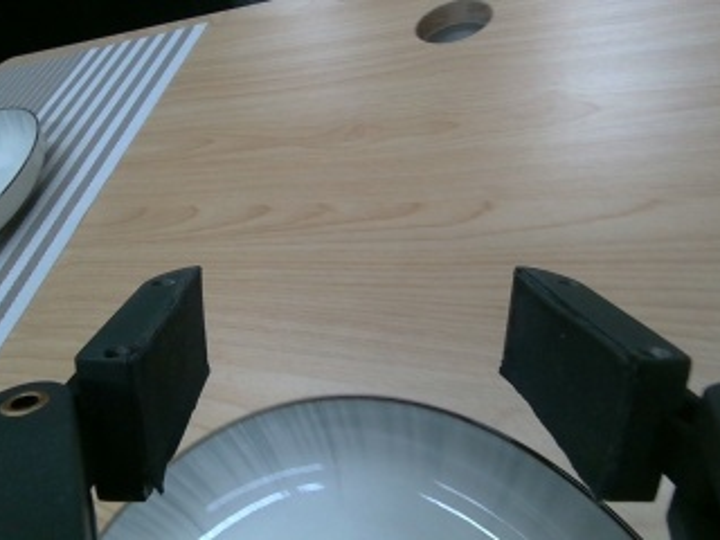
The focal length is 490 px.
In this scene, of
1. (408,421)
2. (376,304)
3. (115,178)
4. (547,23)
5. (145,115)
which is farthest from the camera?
(145,115)

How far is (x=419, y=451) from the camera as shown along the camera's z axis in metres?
0.149

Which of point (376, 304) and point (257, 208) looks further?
point (257, 208)

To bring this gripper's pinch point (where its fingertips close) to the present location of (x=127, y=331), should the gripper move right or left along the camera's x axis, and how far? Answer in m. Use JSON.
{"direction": "left", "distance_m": 0.034}

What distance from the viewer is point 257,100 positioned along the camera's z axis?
340mm

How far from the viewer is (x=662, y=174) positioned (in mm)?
219

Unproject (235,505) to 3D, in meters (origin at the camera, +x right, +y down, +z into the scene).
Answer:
(-0.041, 0.078, 0.157)

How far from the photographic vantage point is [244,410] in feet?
0.669

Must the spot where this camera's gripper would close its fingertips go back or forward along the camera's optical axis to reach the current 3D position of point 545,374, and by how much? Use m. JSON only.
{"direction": "back", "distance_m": 0.022}

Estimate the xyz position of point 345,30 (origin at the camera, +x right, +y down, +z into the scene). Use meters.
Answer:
(-0.011, -0.177, 0.360)

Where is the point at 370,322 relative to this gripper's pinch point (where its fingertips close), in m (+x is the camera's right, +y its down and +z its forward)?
(0.005, 0.016, 0.099)

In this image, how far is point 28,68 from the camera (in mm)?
510

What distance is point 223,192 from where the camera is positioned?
0.955 feet

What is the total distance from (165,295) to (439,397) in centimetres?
12.9

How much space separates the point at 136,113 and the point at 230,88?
0.086 metres

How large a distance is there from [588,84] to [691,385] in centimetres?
16.2

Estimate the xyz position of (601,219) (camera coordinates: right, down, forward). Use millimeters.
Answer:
(100, -21, 213)

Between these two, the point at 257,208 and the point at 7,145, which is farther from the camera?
the point at 7,145

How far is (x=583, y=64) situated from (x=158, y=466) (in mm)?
283

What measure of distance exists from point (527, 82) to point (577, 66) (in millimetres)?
25

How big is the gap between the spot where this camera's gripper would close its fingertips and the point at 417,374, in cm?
9.1

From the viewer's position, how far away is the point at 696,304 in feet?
0.604

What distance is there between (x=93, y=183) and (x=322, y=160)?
0.180 m

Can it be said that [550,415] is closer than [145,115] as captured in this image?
Yes

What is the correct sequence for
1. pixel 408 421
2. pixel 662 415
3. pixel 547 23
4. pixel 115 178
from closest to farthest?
pixel 662 415, pixel 408 421, pixel 547 23, pixel 115 178

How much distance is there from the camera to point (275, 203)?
273mm

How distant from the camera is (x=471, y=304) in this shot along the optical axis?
0.676 ft
